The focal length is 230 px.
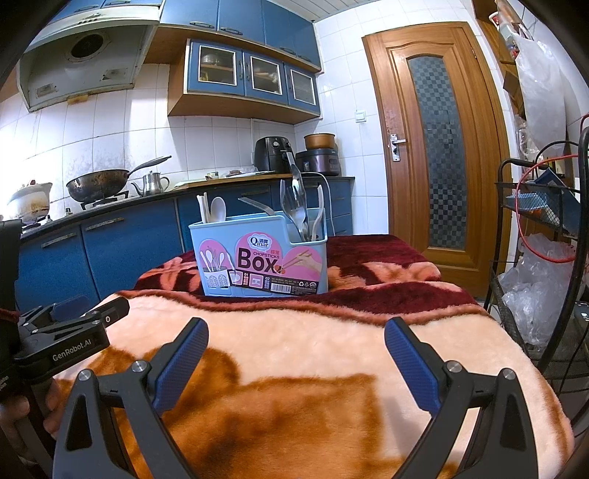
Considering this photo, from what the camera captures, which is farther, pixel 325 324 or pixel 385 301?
pixel 385 301

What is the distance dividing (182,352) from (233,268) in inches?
8.63

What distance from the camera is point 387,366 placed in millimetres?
152

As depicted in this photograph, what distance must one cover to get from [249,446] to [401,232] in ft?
4.78

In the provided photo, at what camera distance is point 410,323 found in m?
0.20

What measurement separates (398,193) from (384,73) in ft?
2.77

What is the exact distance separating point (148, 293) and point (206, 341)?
29.4 cm

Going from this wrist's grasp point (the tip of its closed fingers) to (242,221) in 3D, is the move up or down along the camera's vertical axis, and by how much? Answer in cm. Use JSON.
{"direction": "up", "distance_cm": 7.8}

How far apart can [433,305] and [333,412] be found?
17.4 cm

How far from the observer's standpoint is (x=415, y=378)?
0.07 metres

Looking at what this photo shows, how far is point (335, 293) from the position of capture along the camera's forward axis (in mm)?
283

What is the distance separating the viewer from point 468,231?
1072mm

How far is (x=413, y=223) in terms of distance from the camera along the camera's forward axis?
127.5cm

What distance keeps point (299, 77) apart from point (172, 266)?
1.64 m

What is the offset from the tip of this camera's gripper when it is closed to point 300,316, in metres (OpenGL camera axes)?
(0.005, -0.029, -0.111)

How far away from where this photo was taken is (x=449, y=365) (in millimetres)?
62

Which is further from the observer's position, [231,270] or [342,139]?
[342,139]

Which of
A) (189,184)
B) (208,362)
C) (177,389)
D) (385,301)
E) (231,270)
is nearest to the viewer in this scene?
(177,389)

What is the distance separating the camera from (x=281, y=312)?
0.25m

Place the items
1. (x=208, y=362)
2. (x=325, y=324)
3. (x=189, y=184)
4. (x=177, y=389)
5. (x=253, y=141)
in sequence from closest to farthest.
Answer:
(x=177, y=389) < (x=208, y=362) < (x=325, y=324) < (x=189, y=184) < (x=253, y=141)

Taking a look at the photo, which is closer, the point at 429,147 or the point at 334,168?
the point at 429,147

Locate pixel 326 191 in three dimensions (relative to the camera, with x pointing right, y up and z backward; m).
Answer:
(0.193, 0.399, -1.355)

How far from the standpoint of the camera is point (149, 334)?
0.21m

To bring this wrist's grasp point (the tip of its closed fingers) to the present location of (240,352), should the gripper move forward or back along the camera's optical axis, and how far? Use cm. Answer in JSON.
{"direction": "forward", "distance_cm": 6.1}

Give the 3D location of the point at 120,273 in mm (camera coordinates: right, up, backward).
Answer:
(-603, -60, -608)

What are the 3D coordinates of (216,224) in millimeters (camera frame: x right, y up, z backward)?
(-103, 40, -280)

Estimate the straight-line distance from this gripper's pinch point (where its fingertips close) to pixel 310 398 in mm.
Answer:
63
